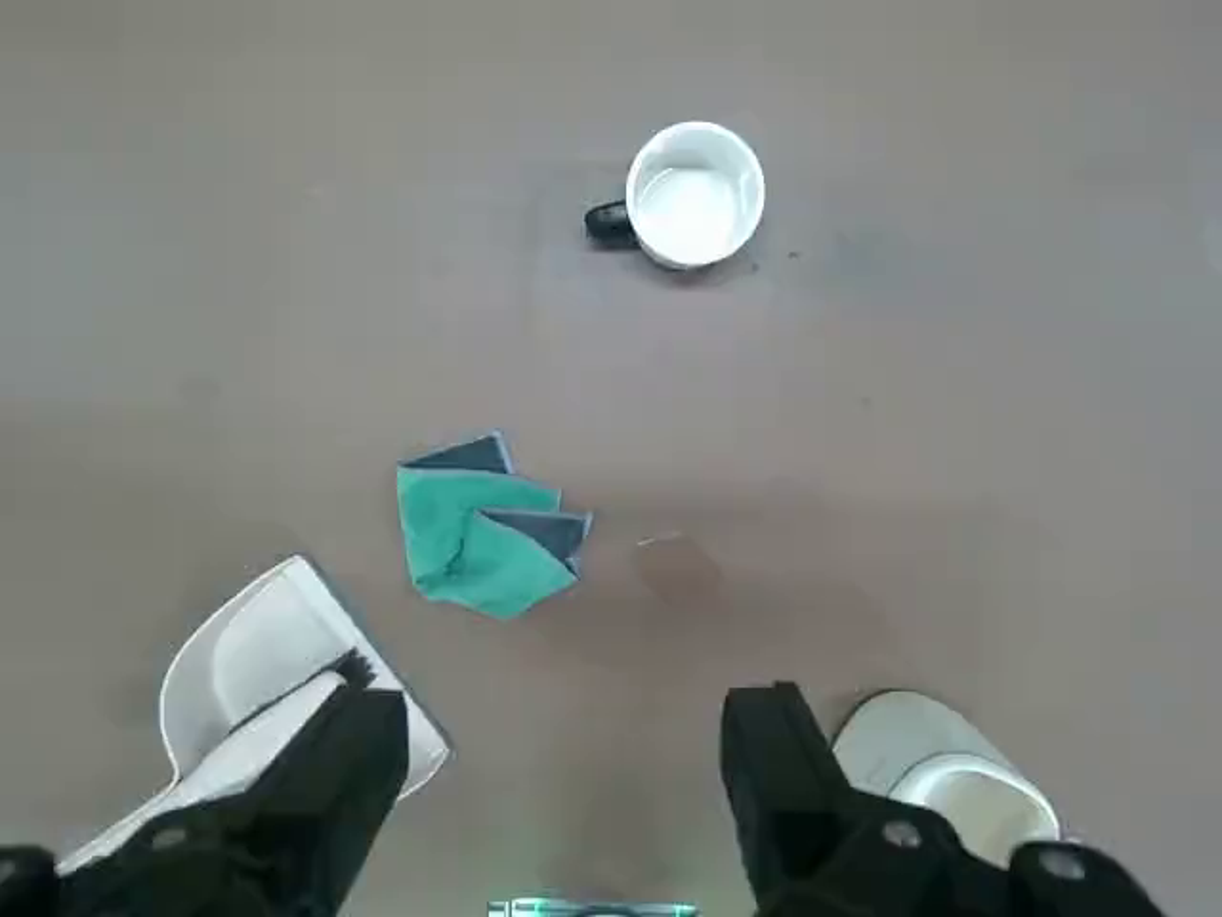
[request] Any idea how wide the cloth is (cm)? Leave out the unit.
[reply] 13.9
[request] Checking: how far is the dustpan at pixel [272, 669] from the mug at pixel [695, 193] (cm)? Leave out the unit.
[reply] 54.4
